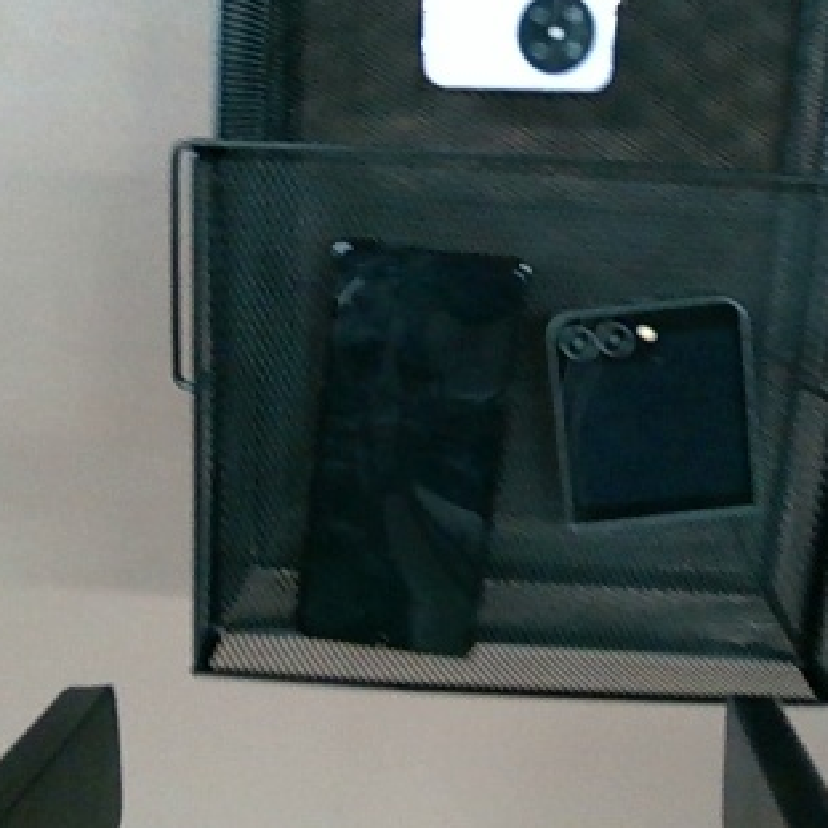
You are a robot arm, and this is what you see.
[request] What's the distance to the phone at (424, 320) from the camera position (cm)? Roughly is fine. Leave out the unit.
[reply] 38
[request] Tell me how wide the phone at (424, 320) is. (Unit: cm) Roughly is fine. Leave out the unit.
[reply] 7
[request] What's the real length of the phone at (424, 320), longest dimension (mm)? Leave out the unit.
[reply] 153
